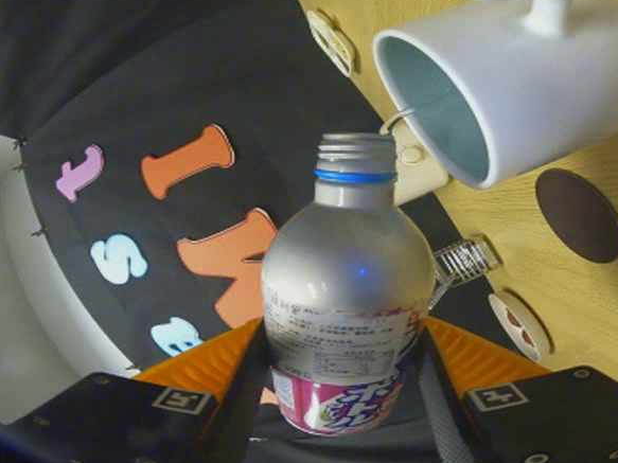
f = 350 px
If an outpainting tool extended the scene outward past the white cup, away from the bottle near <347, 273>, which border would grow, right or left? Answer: right
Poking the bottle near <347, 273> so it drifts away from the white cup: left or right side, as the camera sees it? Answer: right
